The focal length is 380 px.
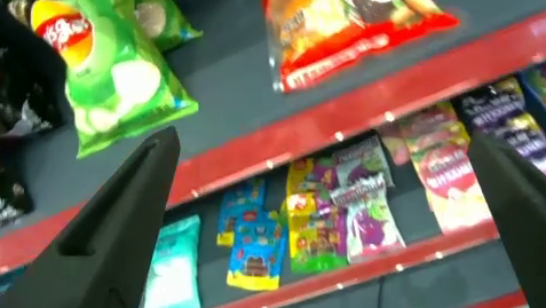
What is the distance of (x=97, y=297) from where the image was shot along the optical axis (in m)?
0.075

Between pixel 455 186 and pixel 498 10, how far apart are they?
390 millimetres

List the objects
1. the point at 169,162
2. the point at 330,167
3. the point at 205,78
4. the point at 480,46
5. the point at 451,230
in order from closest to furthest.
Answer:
the point at 169,162 < the point at 480,46 < the point at 205,78 < the point at 451,230 < the point at 330,167

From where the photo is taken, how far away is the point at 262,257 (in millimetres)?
733

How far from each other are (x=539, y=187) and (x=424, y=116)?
0.711 m

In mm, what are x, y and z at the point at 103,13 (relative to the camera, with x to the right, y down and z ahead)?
(-181, -151, 420)

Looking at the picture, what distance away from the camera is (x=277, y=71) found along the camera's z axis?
1.285 ft

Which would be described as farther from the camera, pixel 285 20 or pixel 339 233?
pixel 339 233

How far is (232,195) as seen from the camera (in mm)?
852

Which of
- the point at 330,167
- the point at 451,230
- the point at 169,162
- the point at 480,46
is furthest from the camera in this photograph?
the point at 330,167

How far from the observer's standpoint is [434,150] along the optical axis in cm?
68.4

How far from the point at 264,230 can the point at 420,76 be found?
1.680ft

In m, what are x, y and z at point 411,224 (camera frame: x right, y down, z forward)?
(0.252, 0.129, 0.667)

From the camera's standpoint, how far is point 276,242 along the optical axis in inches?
29.52

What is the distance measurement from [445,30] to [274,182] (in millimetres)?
554

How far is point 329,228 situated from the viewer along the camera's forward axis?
71.7 centimetres

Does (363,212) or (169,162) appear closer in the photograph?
(169,162)

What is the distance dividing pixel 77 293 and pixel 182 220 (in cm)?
83.5

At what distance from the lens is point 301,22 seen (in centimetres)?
36.7

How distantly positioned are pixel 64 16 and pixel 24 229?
9.50 inches

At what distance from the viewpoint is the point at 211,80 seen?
1.498 feet

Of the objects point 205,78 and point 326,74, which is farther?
point 205,78

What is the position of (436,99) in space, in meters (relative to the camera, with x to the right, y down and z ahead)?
(0.155, -0.052, 0.347)
